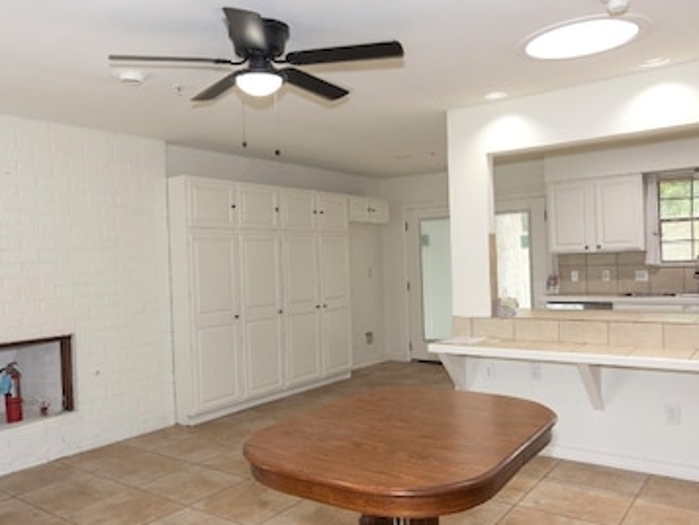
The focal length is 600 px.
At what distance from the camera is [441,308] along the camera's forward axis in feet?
25.1

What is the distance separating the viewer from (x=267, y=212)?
5.68m

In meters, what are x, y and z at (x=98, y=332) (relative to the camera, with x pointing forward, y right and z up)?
(4.53, -1.97, -0.55)

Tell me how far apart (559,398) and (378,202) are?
375 cm

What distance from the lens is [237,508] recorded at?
133 inches

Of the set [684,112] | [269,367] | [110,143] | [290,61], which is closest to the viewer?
[290,61]

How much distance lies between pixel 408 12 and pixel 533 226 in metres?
4.34

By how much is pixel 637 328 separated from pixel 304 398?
10.4 ft

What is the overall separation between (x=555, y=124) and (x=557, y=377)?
1676 millimetres

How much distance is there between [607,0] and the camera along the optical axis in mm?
2569

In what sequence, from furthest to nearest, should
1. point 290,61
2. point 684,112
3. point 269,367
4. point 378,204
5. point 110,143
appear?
point 378,204
point 269,367
point 110,143
point 684,112
point 290,61

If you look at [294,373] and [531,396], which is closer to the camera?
[531,396]

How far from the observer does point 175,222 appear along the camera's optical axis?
16.4 ft

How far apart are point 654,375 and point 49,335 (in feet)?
13.3

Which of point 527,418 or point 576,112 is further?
point 576,112

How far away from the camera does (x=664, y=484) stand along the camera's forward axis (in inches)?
147

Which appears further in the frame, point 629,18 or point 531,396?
point 531,396

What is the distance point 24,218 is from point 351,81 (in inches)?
97.7

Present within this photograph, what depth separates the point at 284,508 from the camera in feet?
11.1

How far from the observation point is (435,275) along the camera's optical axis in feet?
25.2

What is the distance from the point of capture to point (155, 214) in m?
4.97

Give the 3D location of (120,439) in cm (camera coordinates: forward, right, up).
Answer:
(465, -184, -142)

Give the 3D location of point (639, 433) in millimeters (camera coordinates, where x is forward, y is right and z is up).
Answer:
(3953, 1798, -1077)
